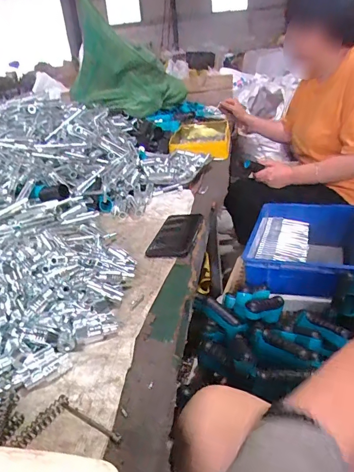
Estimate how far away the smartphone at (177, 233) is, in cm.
71.2
